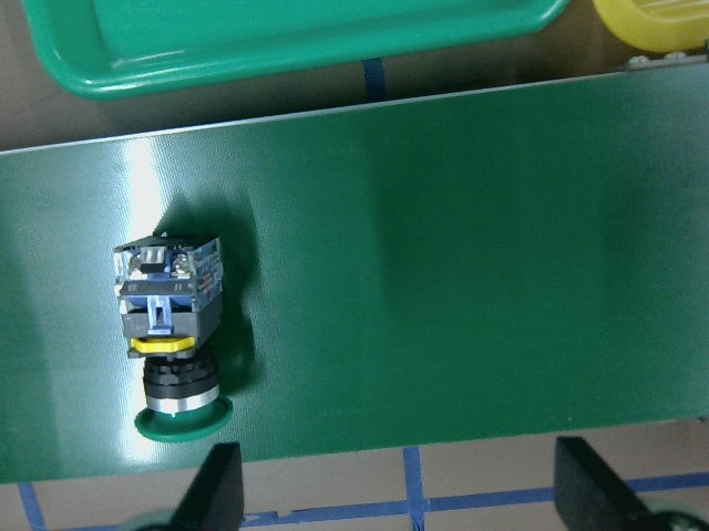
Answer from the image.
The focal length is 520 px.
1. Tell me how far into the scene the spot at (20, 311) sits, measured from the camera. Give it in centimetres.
Estimated at 22.4 cm.
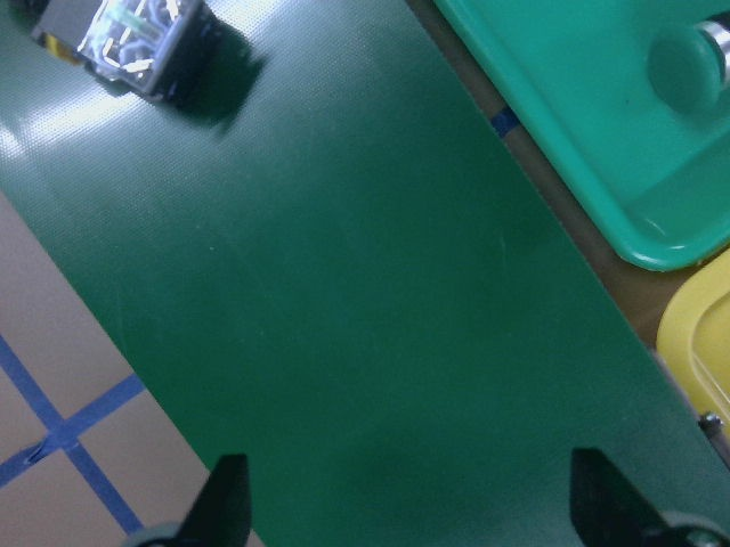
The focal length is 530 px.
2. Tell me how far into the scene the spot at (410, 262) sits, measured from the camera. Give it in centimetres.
Estimated at 18.2 cm.
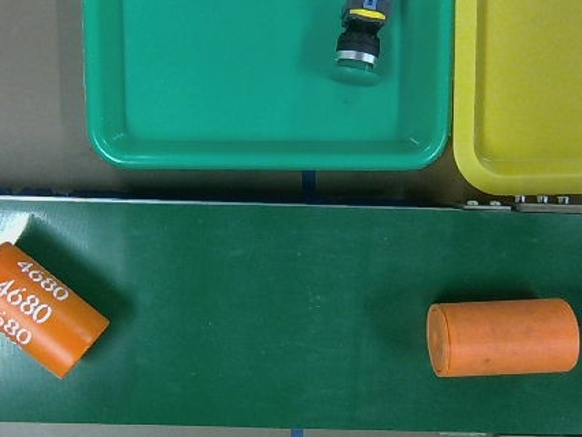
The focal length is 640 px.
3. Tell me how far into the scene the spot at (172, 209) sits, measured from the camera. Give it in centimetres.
Estimated at 40.3 cm.
